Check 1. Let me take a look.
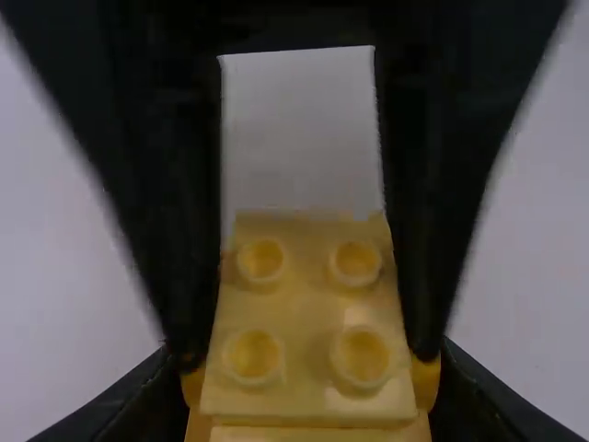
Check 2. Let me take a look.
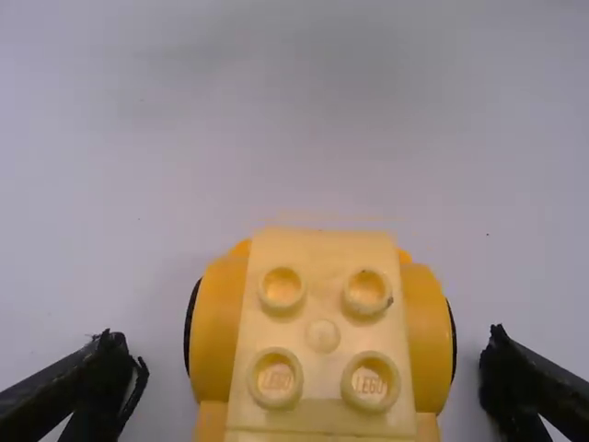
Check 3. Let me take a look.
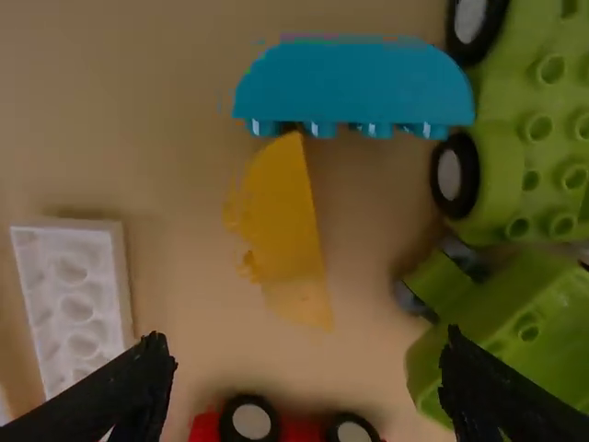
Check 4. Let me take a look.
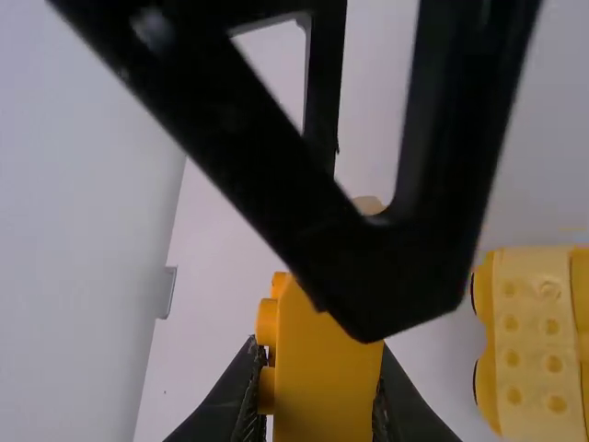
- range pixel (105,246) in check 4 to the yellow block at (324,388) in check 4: 46cm.
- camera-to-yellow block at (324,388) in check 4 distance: 7cm.
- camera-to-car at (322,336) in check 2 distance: 7cm.
